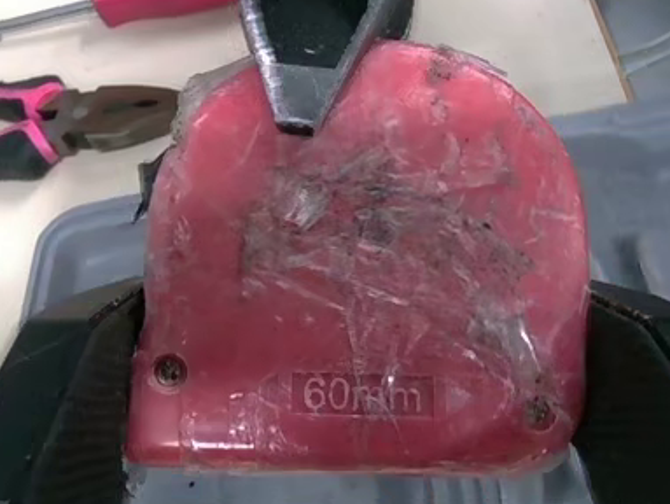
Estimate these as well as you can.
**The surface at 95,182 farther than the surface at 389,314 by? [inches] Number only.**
6.8

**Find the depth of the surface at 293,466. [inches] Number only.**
3.4

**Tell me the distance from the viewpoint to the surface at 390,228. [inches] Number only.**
3.5

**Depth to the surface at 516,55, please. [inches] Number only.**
10.1

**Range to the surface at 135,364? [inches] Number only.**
3.4

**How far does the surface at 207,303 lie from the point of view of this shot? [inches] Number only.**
3.4

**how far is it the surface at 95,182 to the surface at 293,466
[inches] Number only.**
7.9

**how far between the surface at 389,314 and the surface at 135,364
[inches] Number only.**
1.3

